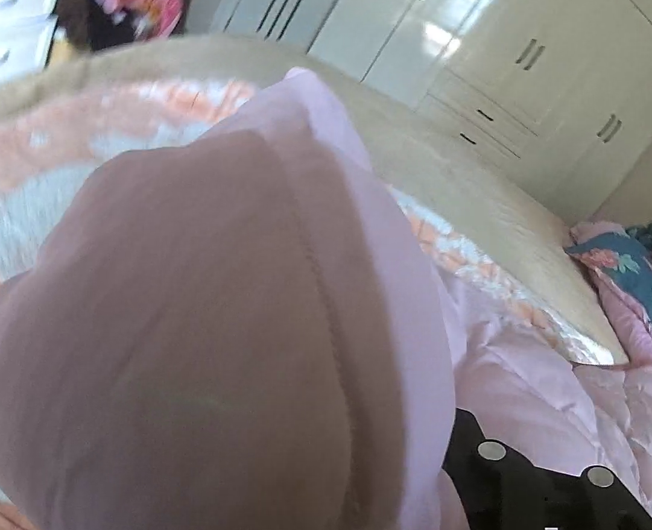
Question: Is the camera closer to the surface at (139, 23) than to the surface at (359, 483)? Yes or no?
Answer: No.

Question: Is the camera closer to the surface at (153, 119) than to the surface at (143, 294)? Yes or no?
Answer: No.

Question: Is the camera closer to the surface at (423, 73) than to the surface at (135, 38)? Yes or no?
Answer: No.

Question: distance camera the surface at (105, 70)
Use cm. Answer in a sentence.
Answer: The picture puts the surface at (105, 70) at a depth of 46 cm.

